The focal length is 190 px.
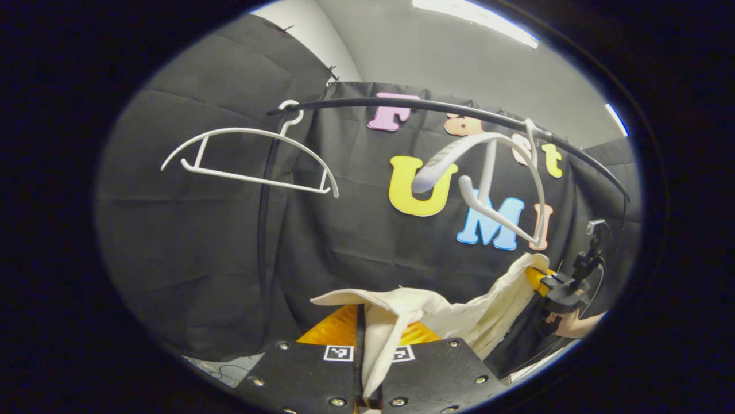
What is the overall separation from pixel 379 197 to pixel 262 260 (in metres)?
0.693

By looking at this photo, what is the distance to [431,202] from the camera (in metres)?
0.899

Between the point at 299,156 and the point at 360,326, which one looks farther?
the point at 299,156

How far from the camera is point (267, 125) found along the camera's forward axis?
2.516ft

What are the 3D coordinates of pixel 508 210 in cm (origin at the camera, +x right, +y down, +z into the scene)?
(79.4, 0.1, 80.0)

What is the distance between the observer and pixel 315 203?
1.003 metres

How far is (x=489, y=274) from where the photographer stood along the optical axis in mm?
765

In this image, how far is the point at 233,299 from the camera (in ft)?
2.244

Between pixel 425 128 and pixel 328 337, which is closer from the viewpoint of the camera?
pixel 328 337

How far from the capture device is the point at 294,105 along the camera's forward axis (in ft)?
0.973

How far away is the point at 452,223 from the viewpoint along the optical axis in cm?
86.1

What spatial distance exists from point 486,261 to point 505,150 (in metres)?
0.772

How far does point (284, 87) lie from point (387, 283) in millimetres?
1383

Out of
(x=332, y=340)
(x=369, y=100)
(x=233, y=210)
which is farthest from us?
(x=233, y=210)

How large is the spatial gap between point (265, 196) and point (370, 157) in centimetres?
77.4

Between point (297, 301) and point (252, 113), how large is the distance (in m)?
1.242

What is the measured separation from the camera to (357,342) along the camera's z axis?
3.07 inches

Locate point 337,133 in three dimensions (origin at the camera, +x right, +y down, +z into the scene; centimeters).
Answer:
(-18.3, -56.4, 108.2)

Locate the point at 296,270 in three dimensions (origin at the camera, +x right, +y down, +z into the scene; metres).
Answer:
(-0.426, 0.412, 1.001)

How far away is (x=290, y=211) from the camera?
1.028 meters

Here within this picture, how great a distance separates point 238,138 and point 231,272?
738 millimetres

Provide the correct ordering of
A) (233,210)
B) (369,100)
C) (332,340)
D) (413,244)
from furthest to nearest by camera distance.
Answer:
(413,244) > (233,210) > (369,100) > (332,340)
